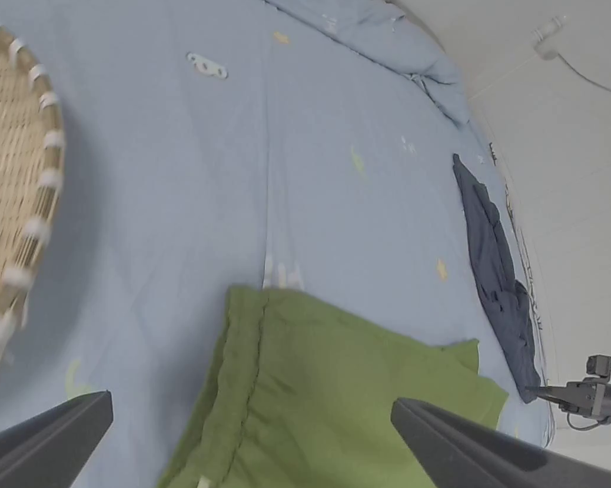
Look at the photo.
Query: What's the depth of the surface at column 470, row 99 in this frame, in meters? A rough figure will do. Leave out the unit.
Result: 1.22
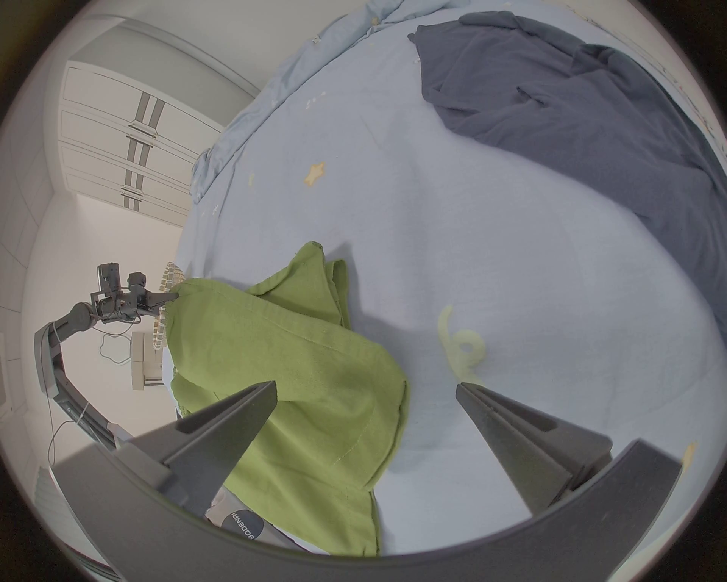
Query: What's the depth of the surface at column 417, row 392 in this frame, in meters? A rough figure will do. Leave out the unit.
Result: 0.10
